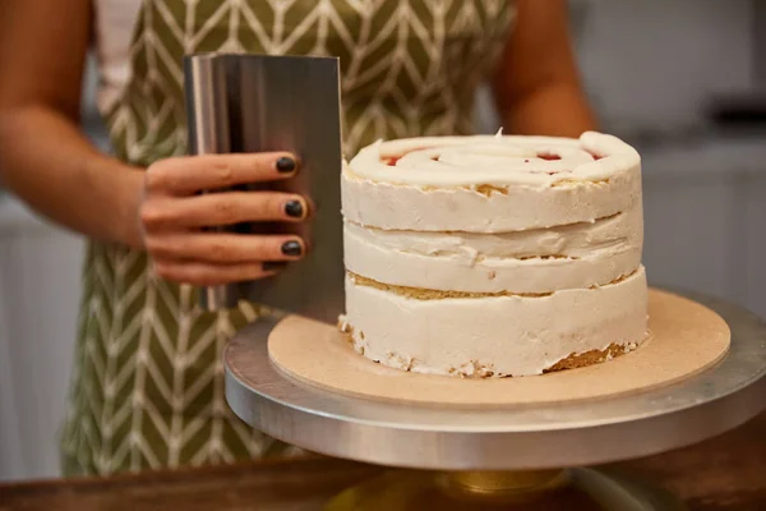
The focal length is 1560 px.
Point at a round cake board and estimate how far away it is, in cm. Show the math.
Location: (624, 373)
Opposite edges: (276, 366), (724, 354)
Size in the image = sqrt((724 - 276)^2 + (366 - 354)^2) = 448 px
Actual size ≈ 23.5 cm
Distance = focal length * actual size / size in the image = 1560 * 23.5 / 448 = 81.8 cm
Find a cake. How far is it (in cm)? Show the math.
Location: (494, 252)
Opposite edges: (344, 257), (640, 249)
Size in the image = sqrt((640 - 344)^2 + (257 - 249)^2) = 296 px
Actual size ≈ 15.5 cm
Distance = focal length * actual size / size in the image = 1560 * 15.5 / 296 = 81.7 cm
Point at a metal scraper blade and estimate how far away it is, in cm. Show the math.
Location: (278, 125)
Opposite edges: (253, 56), (314, 317)
Size in the image = sqrt((314 - 253)^2 + (317 - 56)^2) = 268 px
Actual size ≈ 15.4 cm
Distance = focal length * actual size / size in the image = 1560 * 15.4 / 268 = 89.6 cm
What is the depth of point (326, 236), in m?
0.91
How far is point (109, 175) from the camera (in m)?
1.00
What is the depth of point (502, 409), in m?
0.76
